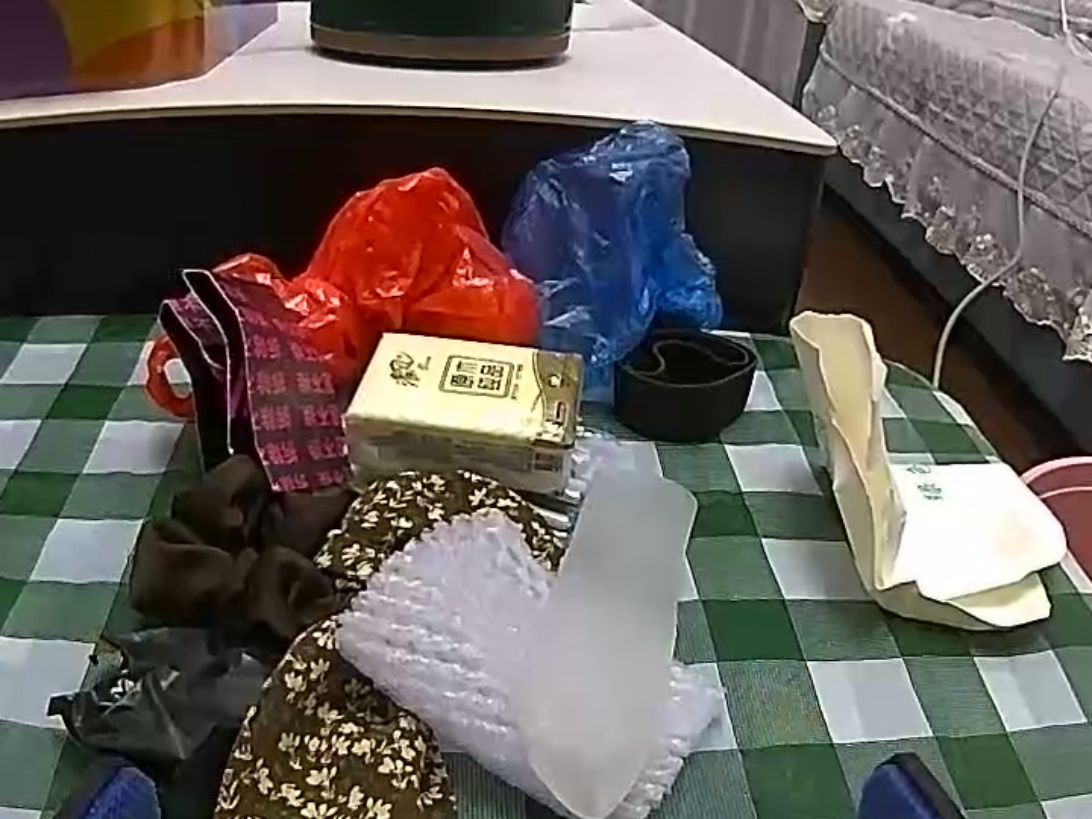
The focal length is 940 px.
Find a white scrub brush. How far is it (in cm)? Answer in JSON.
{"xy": [536, 643], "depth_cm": 22.0}
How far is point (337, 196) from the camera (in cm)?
37.8
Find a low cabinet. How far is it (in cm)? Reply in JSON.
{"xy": [272, 125], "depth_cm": 35.7}
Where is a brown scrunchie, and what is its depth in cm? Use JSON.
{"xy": [211, 564], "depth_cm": 24.7}
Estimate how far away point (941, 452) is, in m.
0.364
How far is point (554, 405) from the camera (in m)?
0.302
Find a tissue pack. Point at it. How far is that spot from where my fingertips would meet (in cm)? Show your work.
Where the fingertips would meet: pixel (511, 750), depth ≈ 13.1 cm
Tissue pack: pixel (469, 405), depth ≈ 29.8 cm
Forward = object depth − fingertip depth = 29.8 − 13.1 = 16.7 cm
Right of the fingertips ≈ -1.4 cm
Down from the fingertips ≈ -6.7 cm
Straight-line distance = √(forward² + right² + down²) = √(16.7² + (-1.4)² + (-6.7)²) = 18.0 cm
